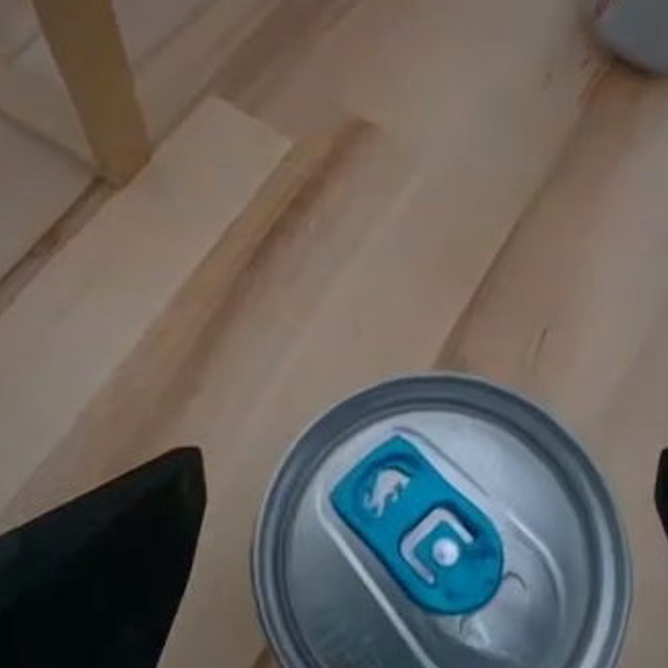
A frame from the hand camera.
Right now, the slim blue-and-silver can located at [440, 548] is 1.9 cm from the gripper tips.
